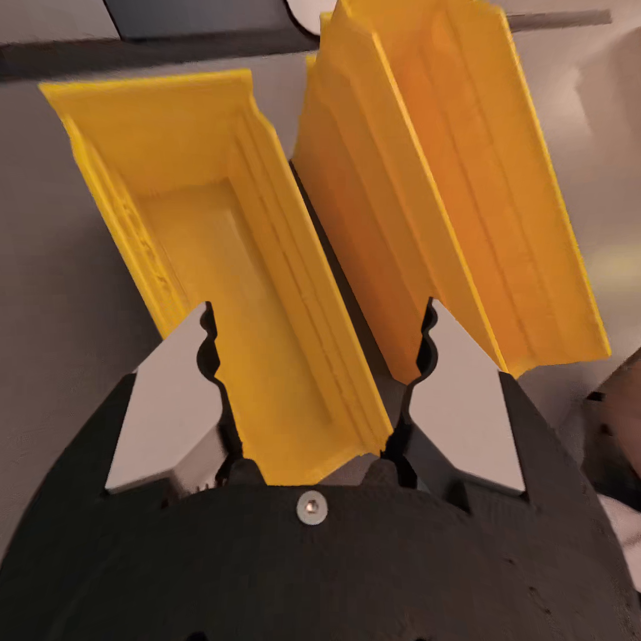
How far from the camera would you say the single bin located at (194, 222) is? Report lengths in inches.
About 9 in
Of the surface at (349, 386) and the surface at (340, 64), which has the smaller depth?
The surface at (340, 64)
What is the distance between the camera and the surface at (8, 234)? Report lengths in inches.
About 8 in
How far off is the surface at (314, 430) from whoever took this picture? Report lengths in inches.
About 11 in
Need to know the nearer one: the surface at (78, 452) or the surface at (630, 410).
The surface at (78, 452)
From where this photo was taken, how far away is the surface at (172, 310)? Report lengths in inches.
About 7 in
